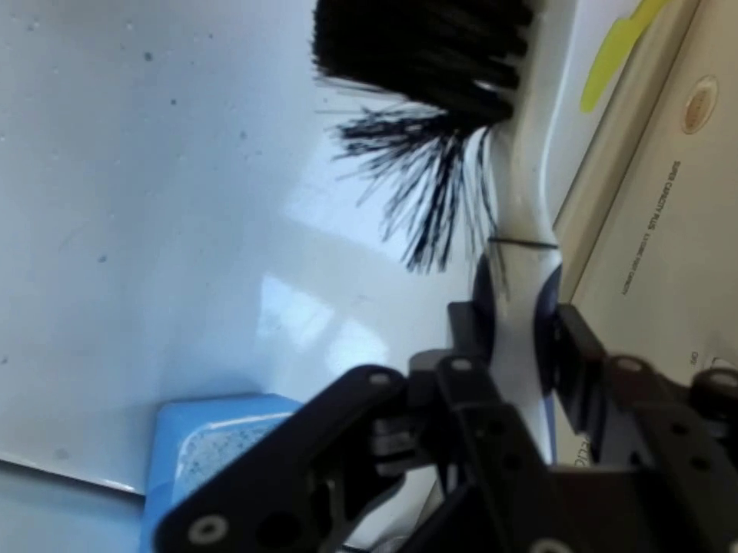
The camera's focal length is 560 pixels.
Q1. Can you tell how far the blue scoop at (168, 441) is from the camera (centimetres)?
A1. 19.0 cm.

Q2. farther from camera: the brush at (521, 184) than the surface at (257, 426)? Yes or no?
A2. No.

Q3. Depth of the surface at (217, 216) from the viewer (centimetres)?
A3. 19.9 cm.

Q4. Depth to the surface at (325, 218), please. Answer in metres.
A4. 0.228 m.

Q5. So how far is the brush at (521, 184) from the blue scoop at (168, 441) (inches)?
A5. 5.5 in.

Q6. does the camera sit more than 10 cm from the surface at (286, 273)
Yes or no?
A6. Yes.

